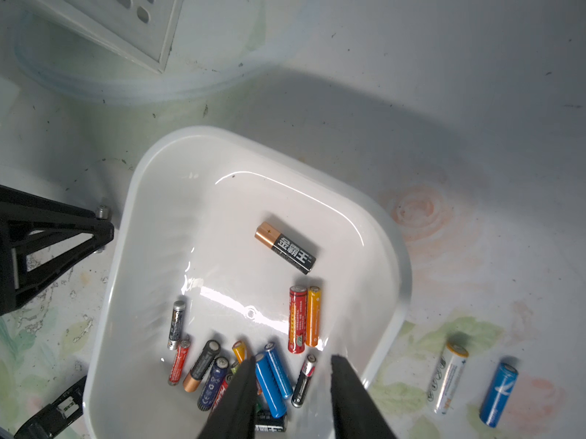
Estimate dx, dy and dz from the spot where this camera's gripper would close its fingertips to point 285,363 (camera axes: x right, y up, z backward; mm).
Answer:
(-4, -63, -117)

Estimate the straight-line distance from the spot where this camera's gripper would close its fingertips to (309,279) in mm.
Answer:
105

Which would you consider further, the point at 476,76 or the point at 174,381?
the point at 174,381

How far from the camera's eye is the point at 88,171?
0.750 ft

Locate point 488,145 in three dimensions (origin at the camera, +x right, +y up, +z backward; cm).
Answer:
(12.7, 4.5, -16.6)

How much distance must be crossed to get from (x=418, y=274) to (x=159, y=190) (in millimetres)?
188

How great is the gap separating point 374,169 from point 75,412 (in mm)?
371

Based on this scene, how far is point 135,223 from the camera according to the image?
0.487 feet

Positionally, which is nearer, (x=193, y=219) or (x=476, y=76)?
(x=476, y=76)

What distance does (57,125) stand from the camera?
22.9 centimetres

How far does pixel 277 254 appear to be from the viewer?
0.656 ft

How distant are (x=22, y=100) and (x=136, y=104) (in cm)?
13.0

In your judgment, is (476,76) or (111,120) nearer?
(476,76)

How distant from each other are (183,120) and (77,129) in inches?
4.40

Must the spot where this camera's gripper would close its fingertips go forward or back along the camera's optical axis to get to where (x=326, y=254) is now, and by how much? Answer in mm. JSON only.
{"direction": "forward", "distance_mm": 99}

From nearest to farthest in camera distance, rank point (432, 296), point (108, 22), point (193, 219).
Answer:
point (108, 22), point (432, 296), point (193, 219)

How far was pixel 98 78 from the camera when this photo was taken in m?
0.215

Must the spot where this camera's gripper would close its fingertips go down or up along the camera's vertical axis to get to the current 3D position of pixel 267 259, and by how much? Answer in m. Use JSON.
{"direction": "up", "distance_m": 0.022}

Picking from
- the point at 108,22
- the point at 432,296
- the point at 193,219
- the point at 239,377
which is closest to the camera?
the point at 239,377

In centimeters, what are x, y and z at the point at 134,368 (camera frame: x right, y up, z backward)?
(-13.8, -12.1, -20.7)

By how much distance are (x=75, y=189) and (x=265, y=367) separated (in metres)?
0.239

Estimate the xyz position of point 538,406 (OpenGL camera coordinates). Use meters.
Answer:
(0.176, -0.126, -0.179)

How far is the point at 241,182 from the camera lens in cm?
19.8

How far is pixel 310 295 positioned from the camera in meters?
0.191

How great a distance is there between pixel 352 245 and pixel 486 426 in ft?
0.536

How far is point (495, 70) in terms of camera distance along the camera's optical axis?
160 millimetres

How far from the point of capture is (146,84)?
0.678ft
